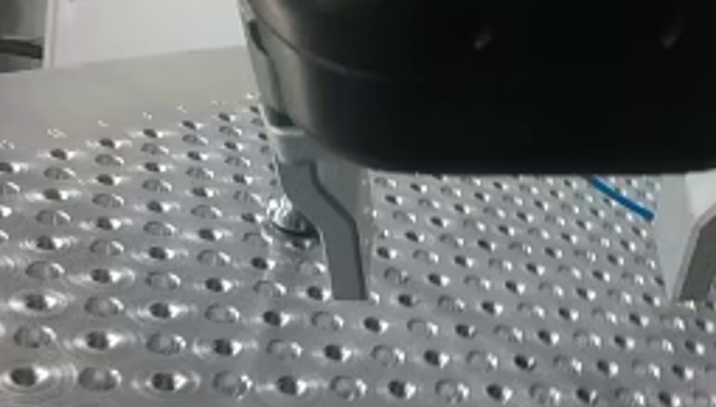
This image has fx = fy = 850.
**Question:** Measured from the camera, is the surface at 77,26 farther than the surface at 186,270?
**Answer:** yes

**Question:** Camera-to-surface at 669,343 range, in inches?
**Answer:** approximately 11 inches

**Question:** Depth-wise, which is further back, the surface at 248,290 or the surface at 619,279?
**Answer:** the surface at 619,279

**Question:** Which has the larger distance to the camera, the surface at 487,310 or the surface at 231,152?
**Answer:** the surface at 231,152

